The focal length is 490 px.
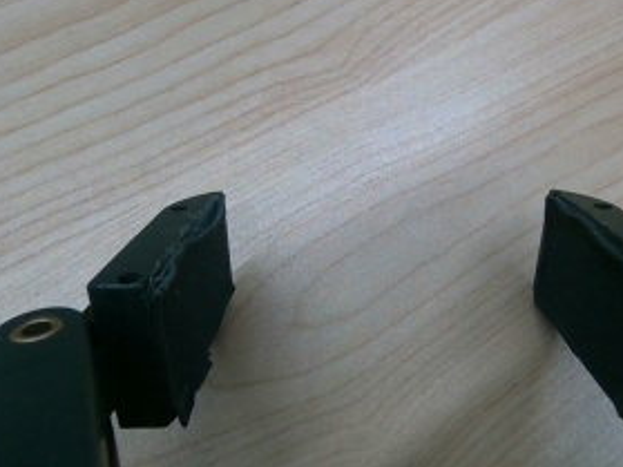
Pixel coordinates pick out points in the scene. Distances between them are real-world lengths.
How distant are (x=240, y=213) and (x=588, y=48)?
0.354 ft

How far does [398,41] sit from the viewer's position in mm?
137

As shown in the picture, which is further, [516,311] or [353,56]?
[353,56]

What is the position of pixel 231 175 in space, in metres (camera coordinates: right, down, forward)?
(-0.019, -0.014, 0.120)

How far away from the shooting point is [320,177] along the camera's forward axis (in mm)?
118

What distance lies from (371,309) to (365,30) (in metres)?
0.083

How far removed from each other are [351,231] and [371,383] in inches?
1.34

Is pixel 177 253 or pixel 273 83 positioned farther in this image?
pixel 273 83

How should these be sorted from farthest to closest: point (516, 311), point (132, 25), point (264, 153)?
point (132, 25), point (264, 153), point (516, 311)

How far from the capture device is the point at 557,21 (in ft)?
0.448

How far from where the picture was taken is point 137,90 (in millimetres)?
134

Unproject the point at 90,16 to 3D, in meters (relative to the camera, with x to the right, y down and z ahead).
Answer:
(-0.064, -0.064, 0.148)

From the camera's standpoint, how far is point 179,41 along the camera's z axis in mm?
141

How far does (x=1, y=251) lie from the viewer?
115 millimetres

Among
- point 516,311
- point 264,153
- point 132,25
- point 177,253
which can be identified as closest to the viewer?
point 177,253

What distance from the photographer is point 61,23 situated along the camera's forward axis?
0.147 m

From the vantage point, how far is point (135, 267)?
70 mm

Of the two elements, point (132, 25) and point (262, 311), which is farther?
point (132, 25)

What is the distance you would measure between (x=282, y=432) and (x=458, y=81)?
98mm

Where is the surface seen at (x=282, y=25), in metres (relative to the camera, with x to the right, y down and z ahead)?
(-0.008, -0.060, 0.142)

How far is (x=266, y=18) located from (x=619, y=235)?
0.114 m

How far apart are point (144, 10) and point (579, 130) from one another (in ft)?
0.420

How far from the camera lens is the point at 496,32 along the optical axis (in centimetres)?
13.6
